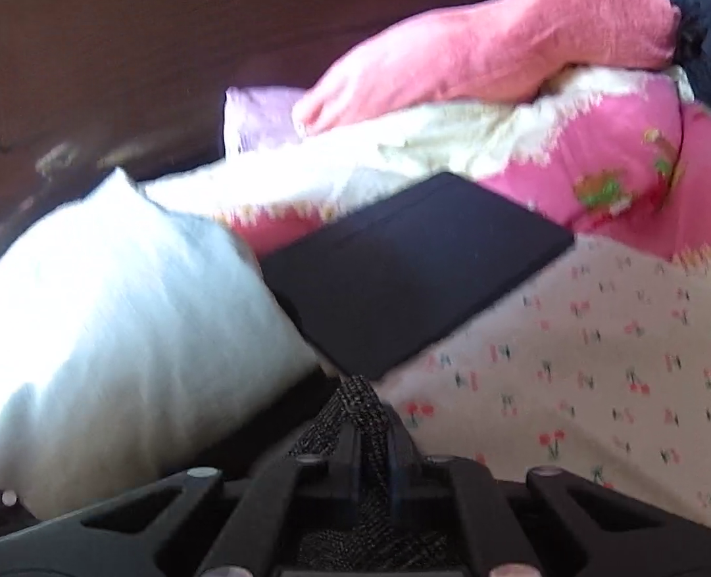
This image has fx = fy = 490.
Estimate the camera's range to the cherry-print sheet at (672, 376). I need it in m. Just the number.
0.243
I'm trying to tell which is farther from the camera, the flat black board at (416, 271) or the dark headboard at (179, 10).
dark headboard
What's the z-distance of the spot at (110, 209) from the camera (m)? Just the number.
0.261
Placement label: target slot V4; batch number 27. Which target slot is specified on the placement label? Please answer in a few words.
Slot V4
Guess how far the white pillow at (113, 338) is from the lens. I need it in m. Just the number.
0.213
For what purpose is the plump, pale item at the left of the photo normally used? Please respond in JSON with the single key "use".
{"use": "supporting the head while resting or sleeping"}
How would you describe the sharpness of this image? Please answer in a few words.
Soft and slightly blurry
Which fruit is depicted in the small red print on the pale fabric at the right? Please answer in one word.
Cherries
